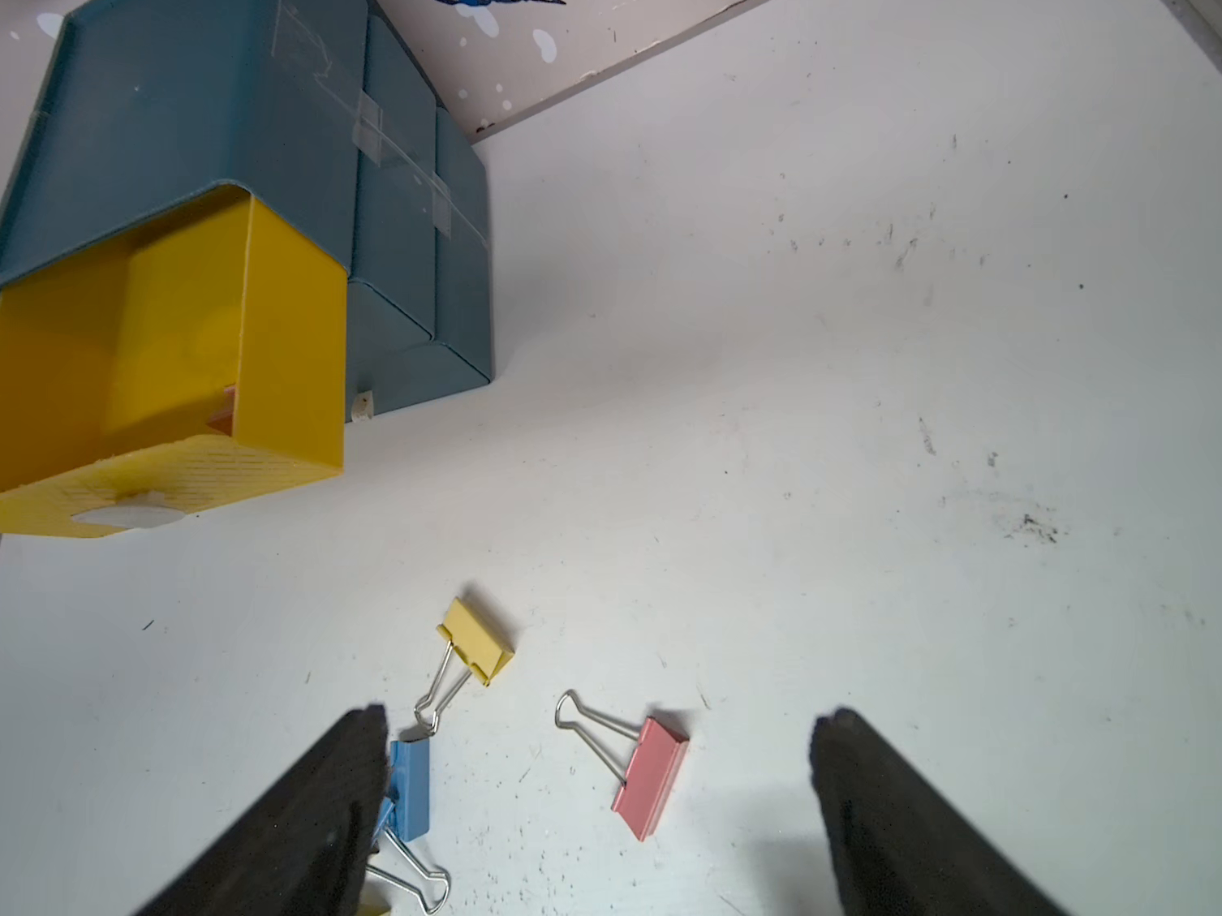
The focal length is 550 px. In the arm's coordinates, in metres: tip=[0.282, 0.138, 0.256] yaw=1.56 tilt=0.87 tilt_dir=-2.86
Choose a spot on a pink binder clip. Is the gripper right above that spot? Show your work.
Pink binder clip: pixel (649, 771)
Spot straight below the gripper: (741, 674)
Gap right in the image ≈ -0.052 m
Gap up in the image ≈ -0.048 m
Image right, in the arm's axes = (cos(yaw), sin(yaw)) = (cos(1.56), sin(1.56)) = (0.011, 1.000)
Image up, in the arm's axes = (-sin(yaw), cos(yaw)) = (-1.000, 0.011)
Move = gap right × image right + gap up × image up = -0.052 × (0.011, 1.000) + (-0.048) × (-1.000, 0.011) = (0.047, -0.053) m
Goal = tip + move = (0.282, 0.138) + (0.047, -0.053) = (0.329, 0.085) m
Distance to move = √(0.047² + (-0.053)²) = 0.071 m
Lined up (within 0.02 m)? 0.071 ≥ 0.02, so no
